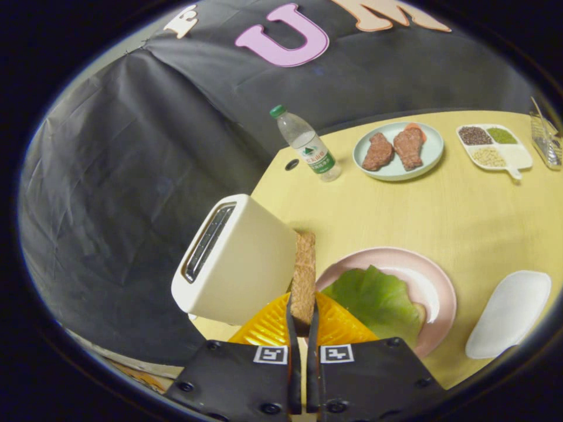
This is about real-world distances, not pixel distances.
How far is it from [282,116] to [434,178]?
318 millimetres

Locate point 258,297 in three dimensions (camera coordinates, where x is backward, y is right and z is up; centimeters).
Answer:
(-26.9, -4.0, -15.2)

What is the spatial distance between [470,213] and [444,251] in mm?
85

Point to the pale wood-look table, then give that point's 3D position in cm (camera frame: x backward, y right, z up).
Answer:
[452, 211], at (-20.5, 25.6, 0.3)

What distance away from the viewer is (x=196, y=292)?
0.210 metres

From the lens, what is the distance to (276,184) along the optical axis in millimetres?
608

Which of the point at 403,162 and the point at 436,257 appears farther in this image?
the point at 403,162

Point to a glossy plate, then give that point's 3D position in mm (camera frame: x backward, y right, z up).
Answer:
(434, 293), at (-153, 179, -112)

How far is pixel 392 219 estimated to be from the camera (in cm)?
27.5

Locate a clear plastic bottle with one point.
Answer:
(307, 144)

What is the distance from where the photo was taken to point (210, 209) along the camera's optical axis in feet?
2.544

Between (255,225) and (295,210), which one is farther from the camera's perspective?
(295,210)

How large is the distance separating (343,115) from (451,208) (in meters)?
0.525

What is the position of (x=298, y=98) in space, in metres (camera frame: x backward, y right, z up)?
(-0.568, 0.046, 0.459)

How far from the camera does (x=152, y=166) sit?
2.027 ft

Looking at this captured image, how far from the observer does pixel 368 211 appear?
318mm

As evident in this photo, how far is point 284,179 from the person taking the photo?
1.962 ft

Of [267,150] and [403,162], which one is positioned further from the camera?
[267,150]

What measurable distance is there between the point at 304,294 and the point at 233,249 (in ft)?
0.538

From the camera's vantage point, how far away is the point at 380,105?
462mm
